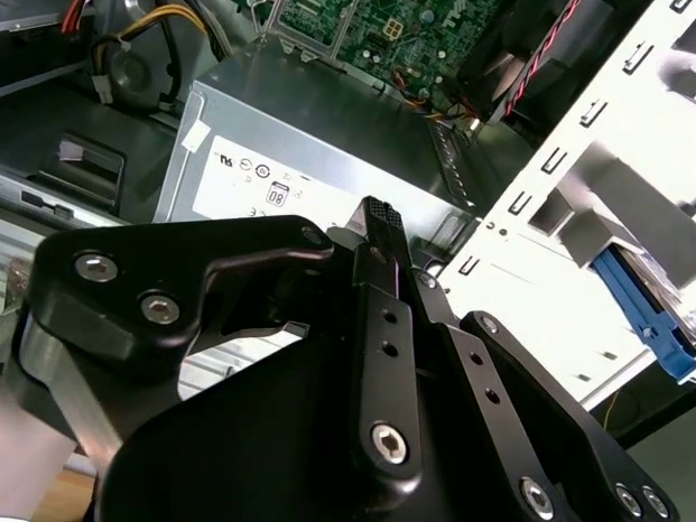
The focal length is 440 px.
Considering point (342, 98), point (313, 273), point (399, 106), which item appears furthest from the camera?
point (399, 106)

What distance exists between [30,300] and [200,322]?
2.6cm

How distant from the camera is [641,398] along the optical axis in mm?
1688

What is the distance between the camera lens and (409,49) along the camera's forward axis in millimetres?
296

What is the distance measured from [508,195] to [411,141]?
0.283 ft

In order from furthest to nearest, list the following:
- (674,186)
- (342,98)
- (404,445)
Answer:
1. (674,186)
2. (342,98)
3. (404,445)

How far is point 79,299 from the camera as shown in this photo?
6.7cm

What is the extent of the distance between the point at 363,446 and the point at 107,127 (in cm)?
32.5

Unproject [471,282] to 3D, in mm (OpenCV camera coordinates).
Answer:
(60, 11, 216)

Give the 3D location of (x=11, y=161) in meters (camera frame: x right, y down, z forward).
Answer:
(-0.183, -0.054, 0.238)

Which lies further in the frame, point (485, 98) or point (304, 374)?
point (485, 98)

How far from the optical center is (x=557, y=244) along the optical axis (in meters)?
0.40

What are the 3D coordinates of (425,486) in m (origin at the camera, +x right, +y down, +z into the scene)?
(0.012, 0.035, 0.069)

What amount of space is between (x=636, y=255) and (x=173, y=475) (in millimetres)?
384

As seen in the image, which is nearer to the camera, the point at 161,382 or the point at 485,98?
the point at 161,382

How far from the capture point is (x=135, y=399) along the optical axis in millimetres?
68

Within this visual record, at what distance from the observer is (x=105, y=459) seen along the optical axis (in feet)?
0.21

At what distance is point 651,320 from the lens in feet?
0.95

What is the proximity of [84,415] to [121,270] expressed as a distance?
0.92 inches

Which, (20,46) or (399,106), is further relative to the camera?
(399,106)

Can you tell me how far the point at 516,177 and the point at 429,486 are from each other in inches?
5.74

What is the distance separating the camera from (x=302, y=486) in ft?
0.20

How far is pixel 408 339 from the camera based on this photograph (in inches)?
3.57
